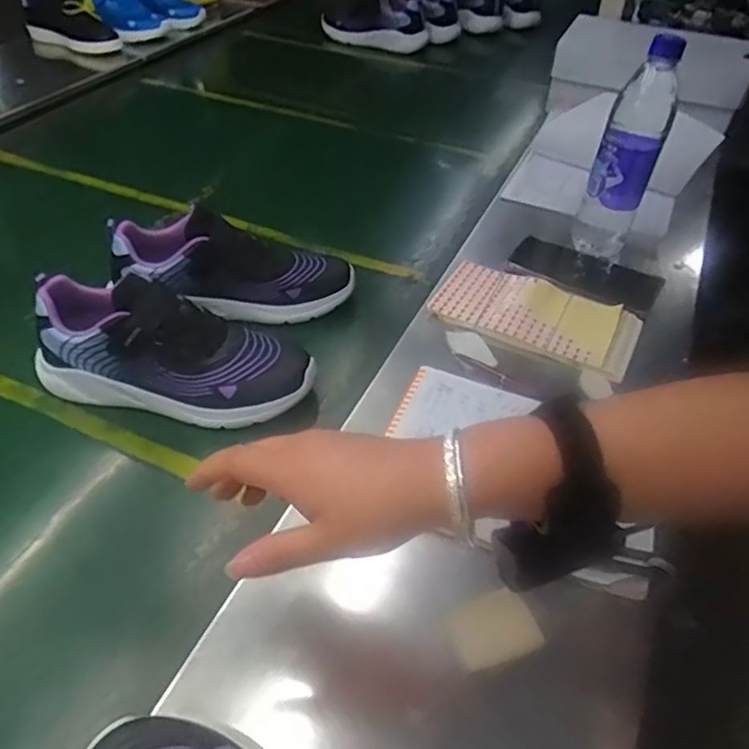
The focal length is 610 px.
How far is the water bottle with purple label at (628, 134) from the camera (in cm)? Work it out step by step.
Edges: (673, 32), (585, 254)
Actual span: about 25.7 cm
Apparent span = sqrt((673 - 585)^2 + (254 - 32)^2) = 239 px
Distance from the camera = focal length * actual span / apparent span = 610 * 25.7 / 239 = 65.6 cm
